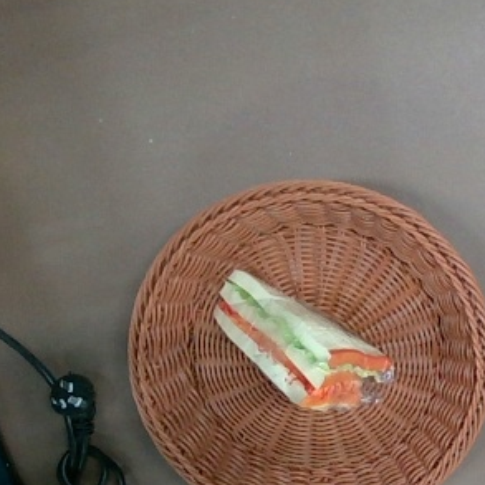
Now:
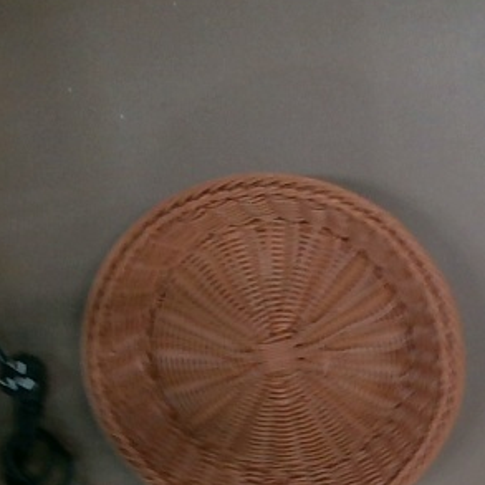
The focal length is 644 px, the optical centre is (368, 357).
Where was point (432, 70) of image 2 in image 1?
[441, 70]
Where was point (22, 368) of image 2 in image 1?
[70, 387]
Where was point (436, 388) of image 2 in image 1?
[469, 374]
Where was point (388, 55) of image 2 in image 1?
[398, 60]
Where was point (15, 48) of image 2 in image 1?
[49, 87]
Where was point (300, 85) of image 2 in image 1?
[316, 95]
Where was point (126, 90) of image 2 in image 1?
[153, 115]
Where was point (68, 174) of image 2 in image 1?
[104, 200]
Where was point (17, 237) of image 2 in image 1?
[60, 263]
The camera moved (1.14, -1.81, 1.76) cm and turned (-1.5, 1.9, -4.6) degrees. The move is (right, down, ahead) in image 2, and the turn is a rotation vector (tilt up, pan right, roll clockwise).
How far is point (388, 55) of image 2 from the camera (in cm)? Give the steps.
Same point in image 1: (398, 60)
Lens distortion: small
With the camera's turn undone = (398, 60) rotated by (1.5, -1.9, 4.6) degrees = (402, 42)
Parallax in x = 402 - 388 = 14 px
Pixels from centre = 402 - 368 = 34 px
Depth = (focal length · move right - pixels from centre · move ahead) / parallax = (644 · 1.14 - 34 · 1.76) / 14 = (734.16 - 59.84) / 14 = 674.32 / 14 = 48.2 cm
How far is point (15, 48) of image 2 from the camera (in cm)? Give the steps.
Same point in image 1: (49, 87)
Lens distortion: small
With the camera's turn undone = (49, 87) rotated by (1.5, -1.9, 4.6) degrees = (42, 36)
Parallax in x = 42 - 15 = 27 px
Pixels from centre = 42 - 368 = -326 px
Depth = (focal length · move right - pixels from centre · move ahead) / parallax = (644 · 1.14 - (-326) · 1.76) / 27 = (734.16 - (-573.76)) / 27 = 1307.92 / 27 = 48.4 cm
